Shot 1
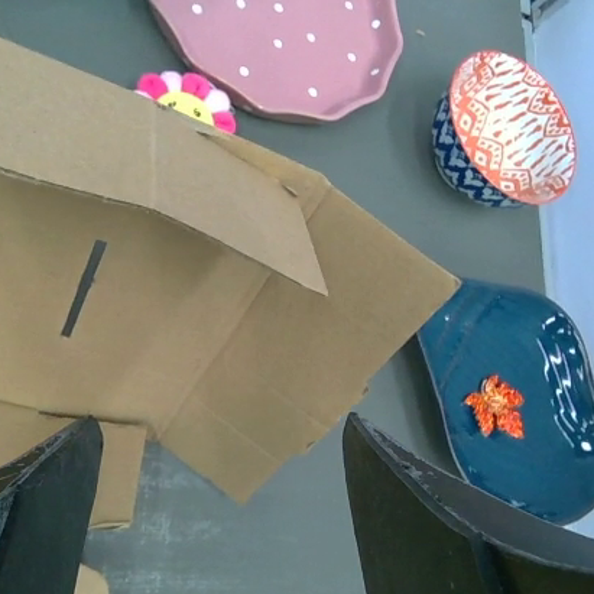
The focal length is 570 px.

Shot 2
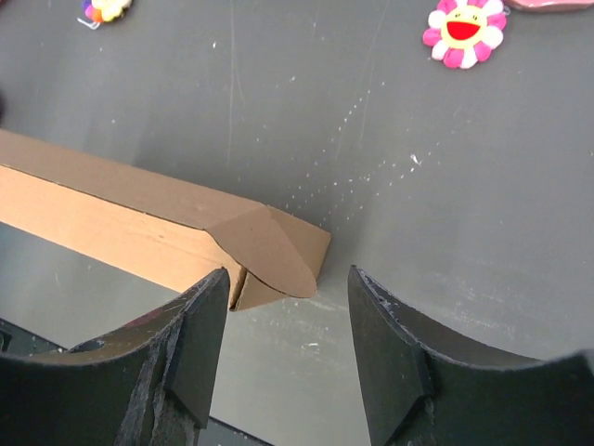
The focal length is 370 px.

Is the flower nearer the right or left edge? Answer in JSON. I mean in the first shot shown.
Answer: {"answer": "left"}
